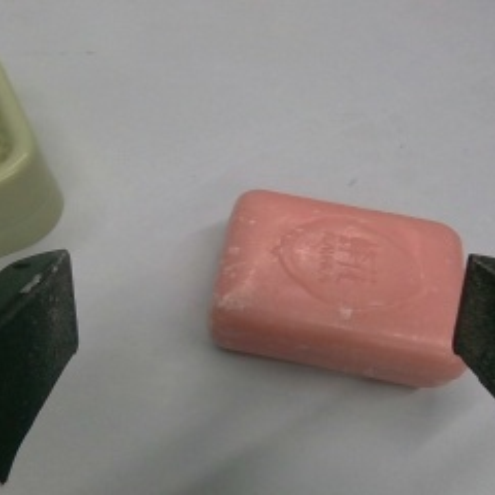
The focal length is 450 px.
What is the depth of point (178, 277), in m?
0.163
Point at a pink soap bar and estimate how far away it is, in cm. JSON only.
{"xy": [341, 275], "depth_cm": 13.3}
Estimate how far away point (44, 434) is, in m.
0.131
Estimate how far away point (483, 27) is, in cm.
27.5
